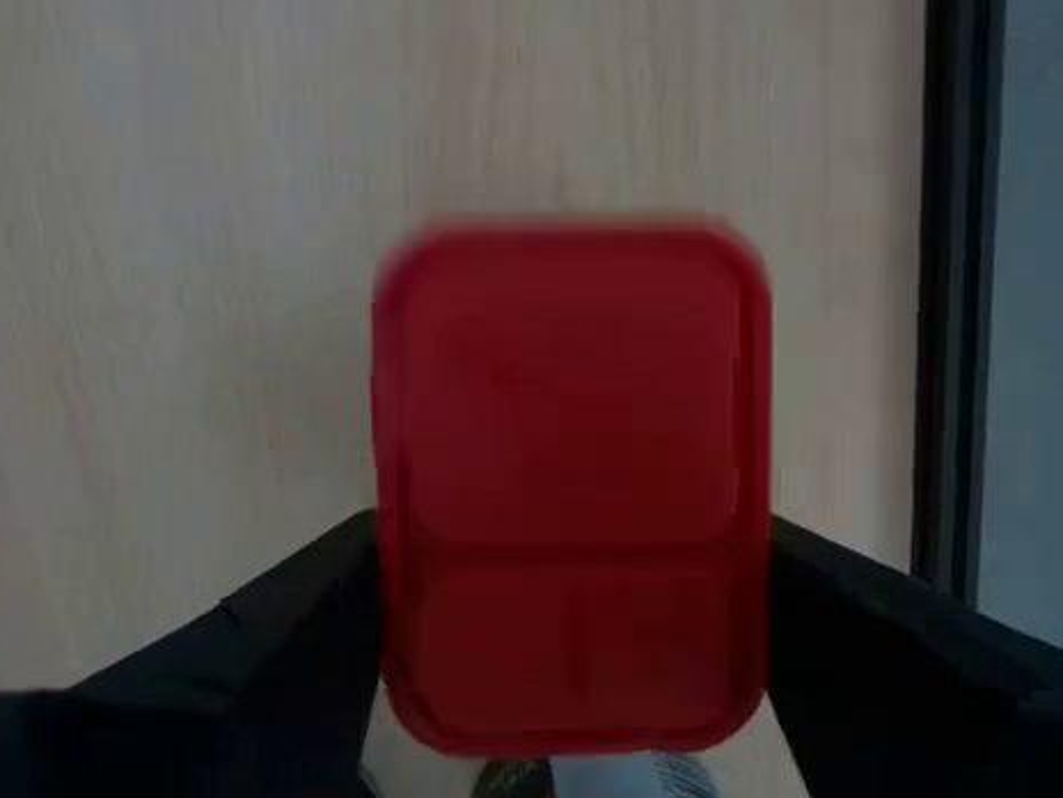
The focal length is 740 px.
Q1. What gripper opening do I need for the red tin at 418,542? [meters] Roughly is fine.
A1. 0.05 meters

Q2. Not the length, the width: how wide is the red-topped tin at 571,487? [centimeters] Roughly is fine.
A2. 5 centimeters

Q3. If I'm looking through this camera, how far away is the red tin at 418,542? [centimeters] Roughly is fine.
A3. 9 centimeters

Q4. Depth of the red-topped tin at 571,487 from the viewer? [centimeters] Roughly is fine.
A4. 9 centimeters

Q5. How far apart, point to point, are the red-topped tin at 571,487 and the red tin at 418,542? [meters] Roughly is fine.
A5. 0.02 meters

